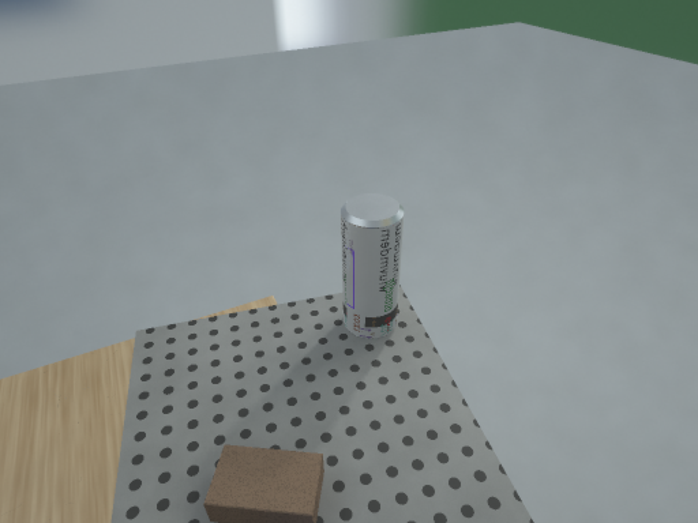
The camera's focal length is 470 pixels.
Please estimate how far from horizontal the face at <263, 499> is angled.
0 degrees
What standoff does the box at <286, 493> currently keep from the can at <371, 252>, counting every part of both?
13.4 cm
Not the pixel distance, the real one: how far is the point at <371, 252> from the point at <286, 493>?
18.7 cm
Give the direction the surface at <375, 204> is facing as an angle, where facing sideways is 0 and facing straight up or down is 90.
90 degrees
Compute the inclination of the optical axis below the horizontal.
37 degrees
